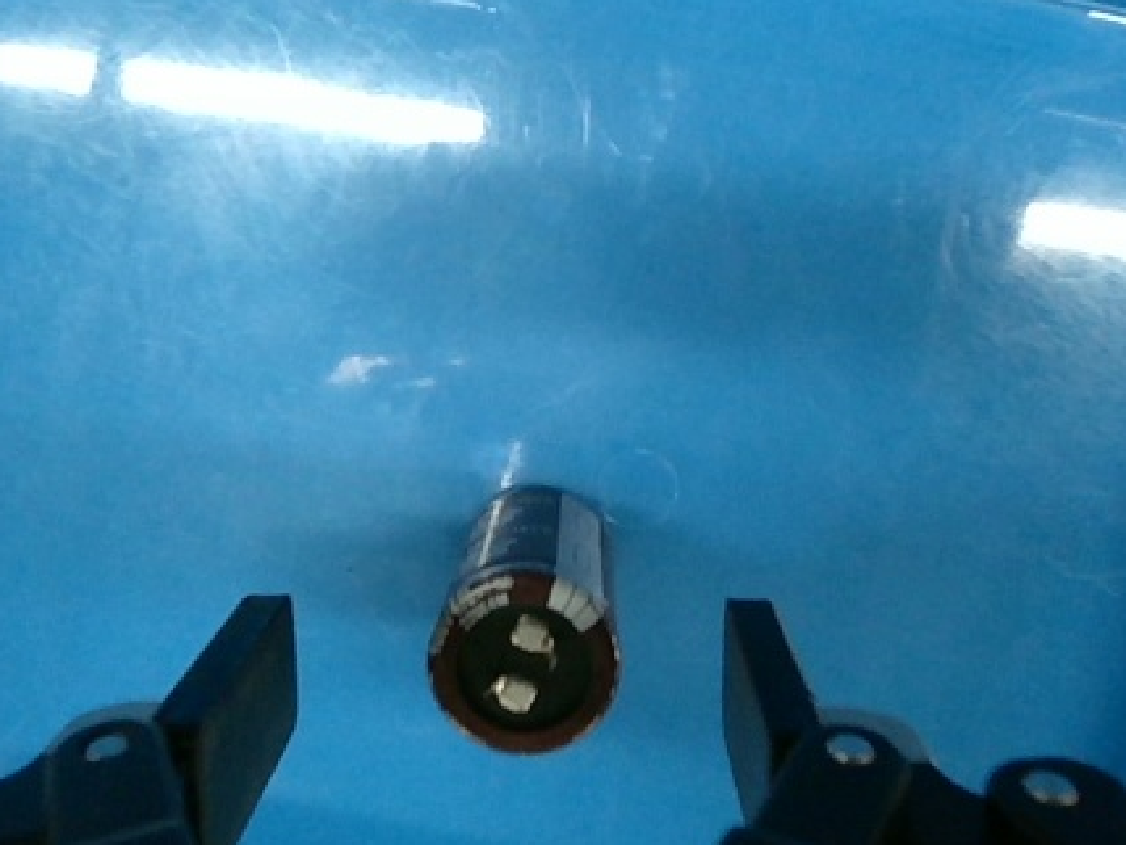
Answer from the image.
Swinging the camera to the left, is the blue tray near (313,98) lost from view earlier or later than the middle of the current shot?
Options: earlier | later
later
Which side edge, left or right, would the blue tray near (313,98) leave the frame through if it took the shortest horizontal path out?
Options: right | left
left
